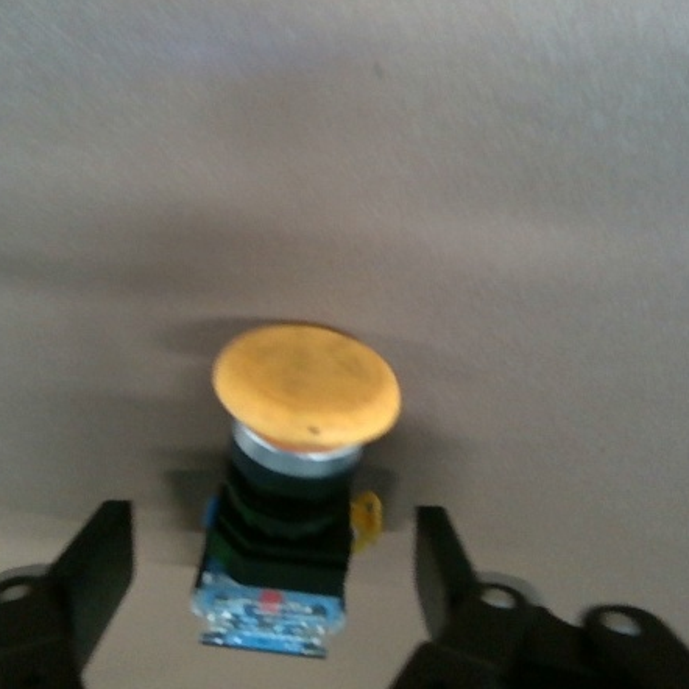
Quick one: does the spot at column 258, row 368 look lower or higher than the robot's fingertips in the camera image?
Higher.
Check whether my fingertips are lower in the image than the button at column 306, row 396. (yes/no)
Yes.
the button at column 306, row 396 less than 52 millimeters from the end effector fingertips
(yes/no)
No.
